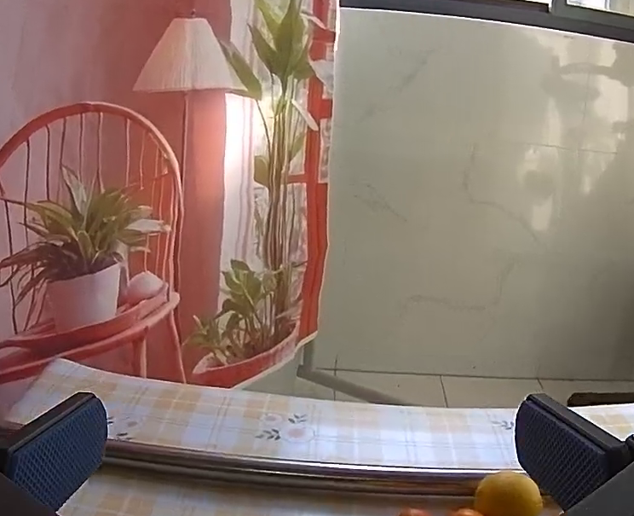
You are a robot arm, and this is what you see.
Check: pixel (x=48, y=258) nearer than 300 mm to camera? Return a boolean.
false

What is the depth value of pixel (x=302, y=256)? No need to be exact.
1418 mm

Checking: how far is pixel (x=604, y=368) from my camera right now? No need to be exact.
1755 mm

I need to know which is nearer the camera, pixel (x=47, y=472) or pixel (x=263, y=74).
pixel (x=47, y=472)

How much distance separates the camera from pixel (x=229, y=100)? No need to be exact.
1104 mm

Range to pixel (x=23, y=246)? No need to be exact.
800 mm

